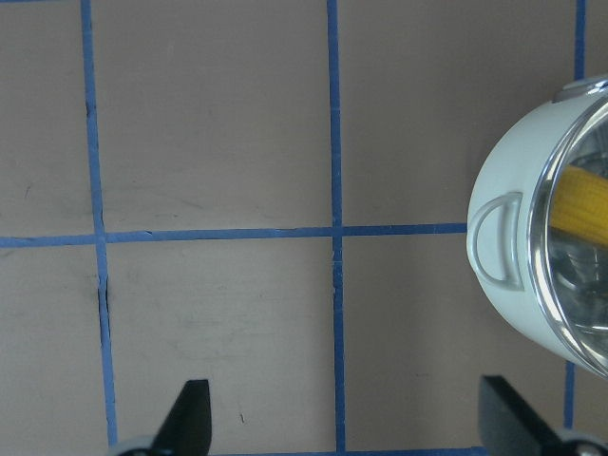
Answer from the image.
Operator: Is the yellow corn found on the right side of the jaws from the camera's view? Reply YES or NO.
Robot: YES
Operator: How far forward, along the gripper's axis, is the yellow corn from the tips of the jaws in millimeters?
Robot: The approach depth from the fingertips to the yellow corn is about 194mm.
Operator: How far is the yellow corn from the tool's pointing line, up or down, in the wrist camera image in millimeters?
Robot: To bring the jaws onto the yellow corn vertically in the wrist view, the gripper should travel 50mm up.
